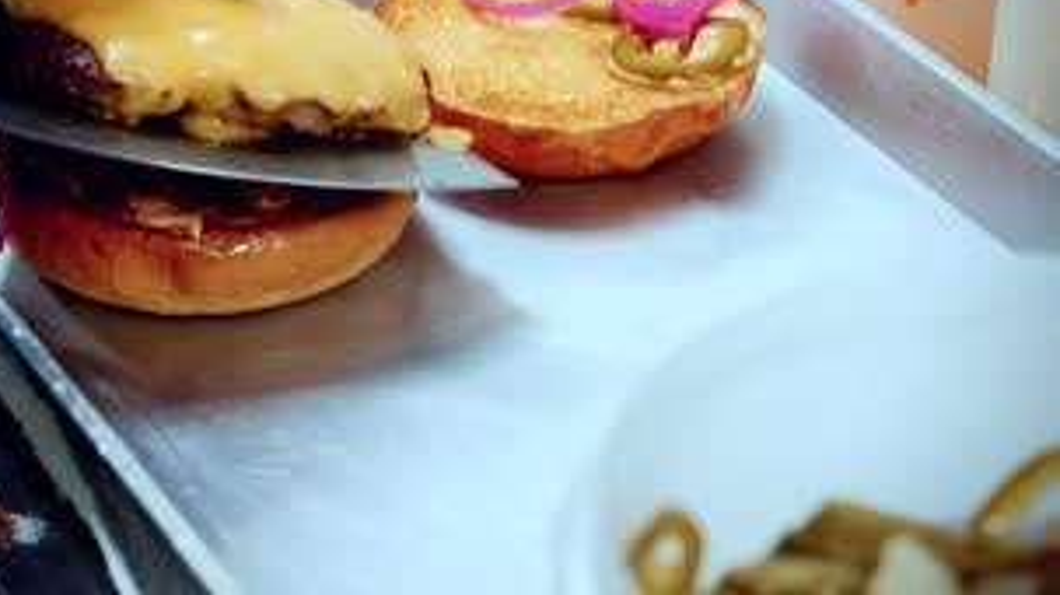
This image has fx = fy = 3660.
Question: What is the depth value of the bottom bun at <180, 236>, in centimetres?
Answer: 94 cm

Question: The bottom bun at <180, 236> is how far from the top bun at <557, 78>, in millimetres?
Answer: 136 mm

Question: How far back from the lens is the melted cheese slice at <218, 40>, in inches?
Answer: 37 in

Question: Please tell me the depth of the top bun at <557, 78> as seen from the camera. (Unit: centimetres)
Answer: 102 cm

